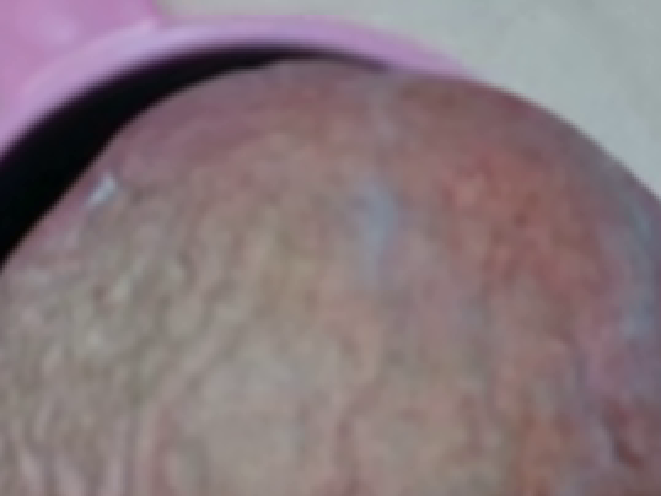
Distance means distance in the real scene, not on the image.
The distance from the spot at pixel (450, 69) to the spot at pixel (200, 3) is 3.8 cm.
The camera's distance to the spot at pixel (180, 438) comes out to 8.7 cm.
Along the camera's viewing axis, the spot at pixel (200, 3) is 21.7 cm out.
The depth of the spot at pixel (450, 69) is 21.3 cm.
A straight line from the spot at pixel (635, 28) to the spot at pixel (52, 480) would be 15.0 cm long.
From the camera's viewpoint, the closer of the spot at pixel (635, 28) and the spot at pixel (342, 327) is the spot at pixel (342, 327).
